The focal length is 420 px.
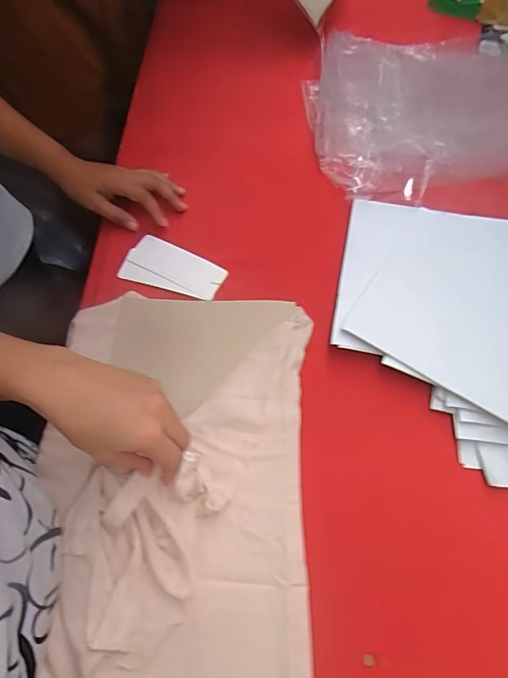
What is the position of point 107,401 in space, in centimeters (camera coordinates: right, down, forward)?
(-10.8, 4.6, 30.9)

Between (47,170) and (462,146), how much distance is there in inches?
21.62

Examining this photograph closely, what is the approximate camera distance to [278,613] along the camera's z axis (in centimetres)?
35.4

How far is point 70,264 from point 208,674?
4.110 ft

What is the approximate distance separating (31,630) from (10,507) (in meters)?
0.090

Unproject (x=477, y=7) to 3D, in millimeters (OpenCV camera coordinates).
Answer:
(389, -578, 734)

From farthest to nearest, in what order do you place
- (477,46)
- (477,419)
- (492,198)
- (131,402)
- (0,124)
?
(477,46) → (492,198) → (0,124) → (477,419) → (131,402)

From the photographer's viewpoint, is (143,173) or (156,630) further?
(143,173)

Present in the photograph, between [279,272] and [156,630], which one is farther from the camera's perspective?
[279,272]

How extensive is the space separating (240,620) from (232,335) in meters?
0.279

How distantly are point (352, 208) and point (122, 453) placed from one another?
0.395 meters

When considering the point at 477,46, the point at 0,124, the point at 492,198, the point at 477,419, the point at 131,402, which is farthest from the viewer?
the point at 477,46

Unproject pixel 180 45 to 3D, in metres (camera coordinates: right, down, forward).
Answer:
(-0.147, -0.587, 0.843)

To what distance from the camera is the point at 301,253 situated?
0.523 metres

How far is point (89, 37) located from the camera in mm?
846

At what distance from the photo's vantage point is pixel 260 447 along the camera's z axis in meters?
0.412

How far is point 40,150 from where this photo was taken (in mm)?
512

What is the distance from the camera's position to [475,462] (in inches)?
16.13

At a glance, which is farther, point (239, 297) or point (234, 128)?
point (234, 128)

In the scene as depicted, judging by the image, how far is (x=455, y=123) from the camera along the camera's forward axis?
58.5 cm

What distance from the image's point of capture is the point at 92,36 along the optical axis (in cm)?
84.7

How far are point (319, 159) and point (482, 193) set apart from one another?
22.2cm

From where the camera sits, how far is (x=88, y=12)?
82.6 centimetres
